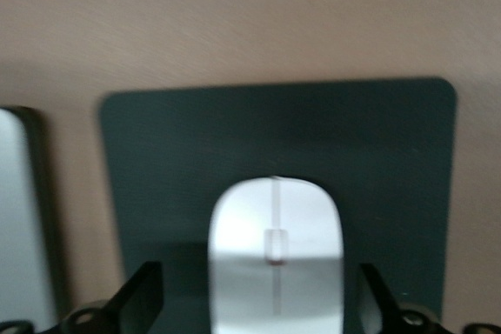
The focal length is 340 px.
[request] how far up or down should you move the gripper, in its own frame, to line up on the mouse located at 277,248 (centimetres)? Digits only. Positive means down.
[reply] -2.1
